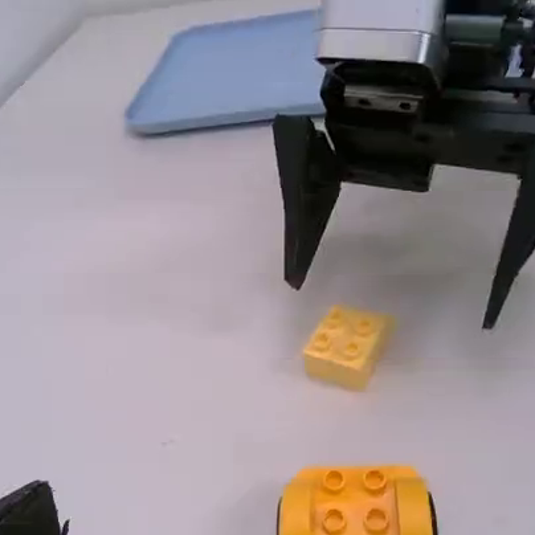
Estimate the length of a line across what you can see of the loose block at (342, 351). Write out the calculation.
Real size ≈ 4.0 cm
Opposite edges: (331, 383), (357, 310)
Size in the image = √((357 - 331)² + (383 - 310)²) = 77 px
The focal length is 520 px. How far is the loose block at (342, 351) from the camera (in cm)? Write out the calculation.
Distance = focal length · real size / size in the image = 520 · 4.0 / 77 = 27.0 cm
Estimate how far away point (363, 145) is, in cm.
26.3
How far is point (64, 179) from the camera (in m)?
0.457
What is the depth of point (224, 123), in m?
0.481
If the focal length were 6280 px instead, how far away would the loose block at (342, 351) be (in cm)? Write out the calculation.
Distance = focal length · real size / size in the image = 6280 · 4.0 / 77 = 326.2 cm
